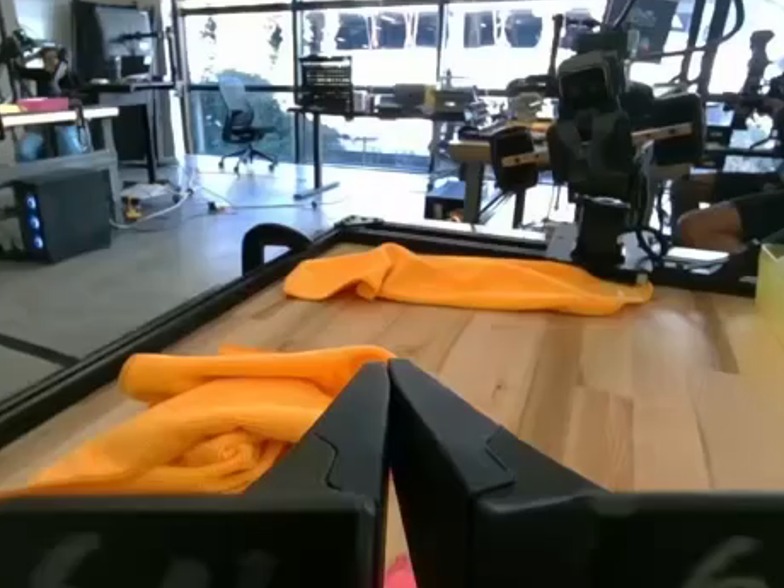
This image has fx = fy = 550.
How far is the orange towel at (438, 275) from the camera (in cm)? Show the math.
True span ≈ 42.4 cm
Edge pixels: (298, 268), (652, 288)
Apparent span = √((652 - 298)² + (288 - 268)²) = 355 px
Distance = focal length · true span / apparent span = 550 · 42.4 / 355 = 65.7 cm
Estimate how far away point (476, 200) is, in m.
2.122
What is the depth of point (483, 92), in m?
4.007
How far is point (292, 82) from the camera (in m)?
4.641
